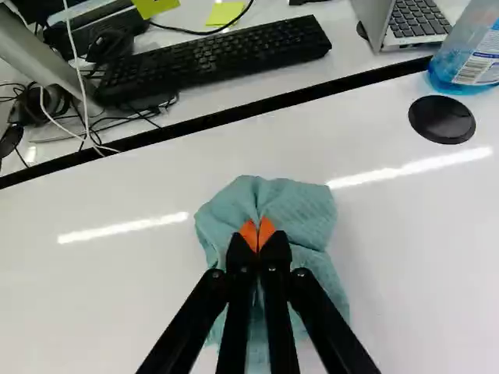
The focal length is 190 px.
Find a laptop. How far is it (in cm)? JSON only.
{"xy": [408, 23], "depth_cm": 31.0}
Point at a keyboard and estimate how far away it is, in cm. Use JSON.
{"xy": [217, 58], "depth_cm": 33.7}
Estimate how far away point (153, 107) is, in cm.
33.8
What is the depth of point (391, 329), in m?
0.195
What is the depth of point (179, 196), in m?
0.290
